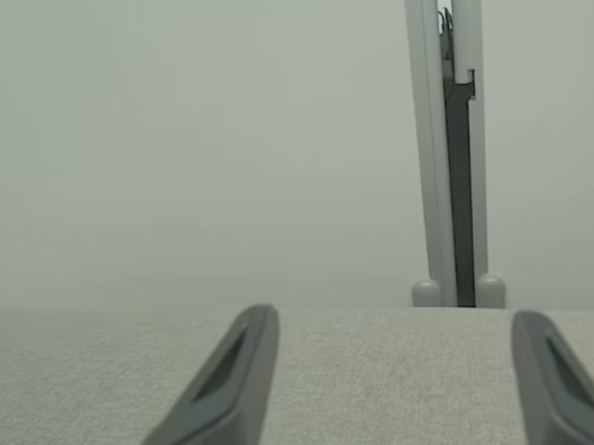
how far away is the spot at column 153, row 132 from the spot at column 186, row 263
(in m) Around 0.181 m.
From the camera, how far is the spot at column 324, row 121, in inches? Around 28.9 in.
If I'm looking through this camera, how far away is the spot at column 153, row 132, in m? Around 0.815 m.
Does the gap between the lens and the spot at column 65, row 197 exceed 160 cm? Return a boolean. False
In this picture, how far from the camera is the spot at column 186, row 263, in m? Around 0.866 m.
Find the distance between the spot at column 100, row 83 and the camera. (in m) Around 0.817 m.
